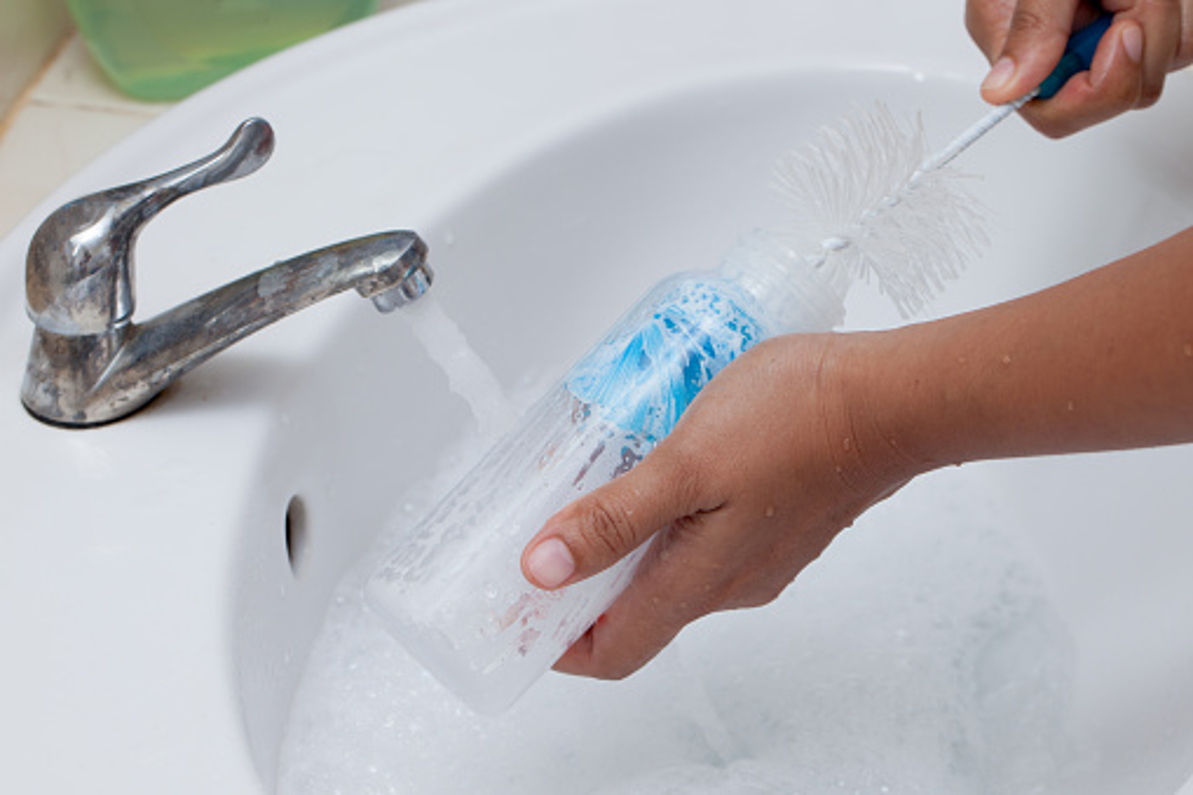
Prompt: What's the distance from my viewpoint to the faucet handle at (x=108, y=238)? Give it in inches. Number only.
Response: 25.7

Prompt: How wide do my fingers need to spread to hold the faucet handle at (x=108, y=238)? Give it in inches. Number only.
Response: 1.5

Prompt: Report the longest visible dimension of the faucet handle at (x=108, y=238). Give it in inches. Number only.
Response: 3.7

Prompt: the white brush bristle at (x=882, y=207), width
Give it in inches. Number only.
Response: 2.0

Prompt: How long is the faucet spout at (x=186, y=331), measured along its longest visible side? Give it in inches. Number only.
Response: 5.3

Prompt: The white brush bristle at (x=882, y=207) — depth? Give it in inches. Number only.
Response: 26.8

